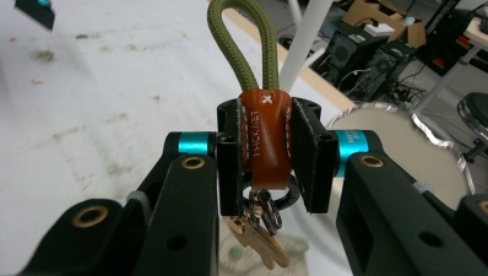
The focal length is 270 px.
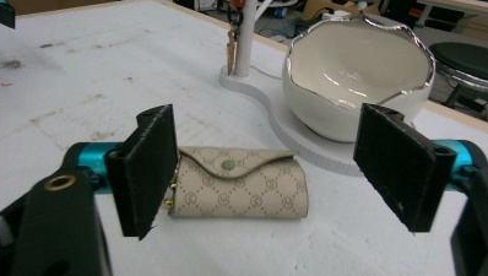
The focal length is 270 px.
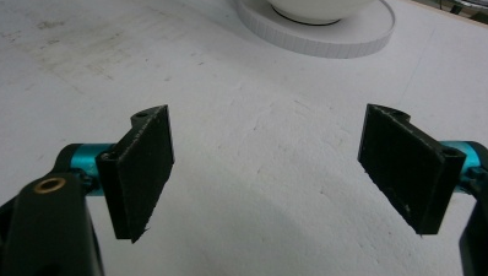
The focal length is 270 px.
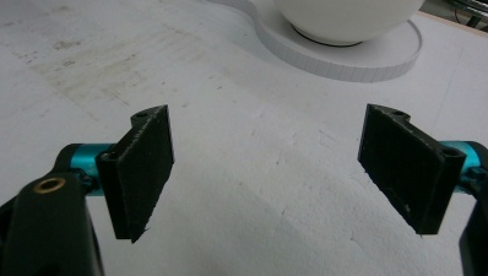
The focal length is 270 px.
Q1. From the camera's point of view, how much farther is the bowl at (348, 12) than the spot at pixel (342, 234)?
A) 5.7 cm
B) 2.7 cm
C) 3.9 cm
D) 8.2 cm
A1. A)

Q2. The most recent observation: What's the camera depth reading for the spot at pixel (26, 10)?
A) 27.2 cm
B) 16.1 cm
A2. A)

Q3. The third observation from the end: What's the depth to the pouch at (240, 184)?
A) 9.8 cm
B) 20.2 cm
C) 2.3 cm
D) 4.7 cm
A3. B)

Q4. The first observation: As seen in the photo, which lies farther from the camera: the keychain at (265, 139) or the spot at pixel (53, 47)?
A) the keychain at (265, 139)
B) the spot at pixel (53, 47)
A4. B)

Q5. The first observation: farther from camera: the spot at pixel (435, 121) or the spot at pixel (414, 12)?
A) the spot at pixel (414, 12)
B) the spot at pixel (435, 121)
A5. A)

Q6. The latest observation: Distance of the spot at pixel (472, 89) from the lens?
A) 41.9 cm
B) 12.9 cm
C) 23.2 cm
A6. C)

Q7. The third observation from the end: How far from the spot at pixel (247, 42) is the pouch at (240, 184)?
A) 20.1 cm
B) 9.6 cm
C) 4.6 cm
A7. A)

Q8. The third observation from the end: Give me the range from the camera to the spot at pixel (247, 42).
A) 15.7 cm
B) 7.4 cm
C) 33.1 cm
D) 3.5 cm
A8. C)

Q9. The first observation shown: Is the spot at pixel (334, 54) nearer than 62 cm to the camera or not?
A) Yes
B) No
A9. B)

